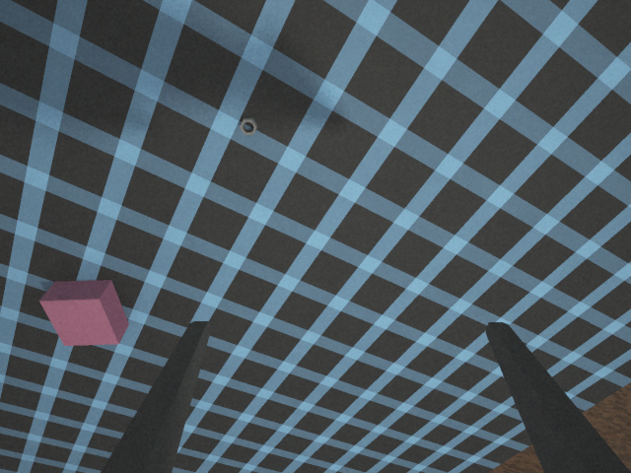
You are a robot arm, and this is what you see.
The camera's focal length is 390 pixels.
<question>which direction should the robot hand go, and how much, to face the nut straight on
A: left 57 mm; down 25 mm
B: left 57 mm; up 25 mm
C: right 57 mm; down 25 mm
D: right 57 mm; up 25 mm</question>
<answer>B</answer>
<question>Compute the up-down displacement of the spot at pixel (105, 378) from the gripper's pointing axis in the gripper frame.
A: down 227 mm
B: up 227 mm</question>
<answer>A</answer>
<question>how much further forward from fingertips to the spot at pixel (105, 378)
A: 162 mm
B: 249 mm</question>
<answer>A</answer>
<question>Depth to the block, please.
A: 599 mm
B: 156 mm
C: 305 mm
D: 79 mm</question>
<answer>C</answer>
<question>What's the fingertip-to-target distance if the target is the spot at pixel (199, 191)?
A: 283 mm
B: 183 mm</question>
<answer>B</answer>
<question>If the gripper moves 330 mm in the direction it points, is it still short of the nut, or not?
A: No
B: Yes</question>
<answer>A</answer>
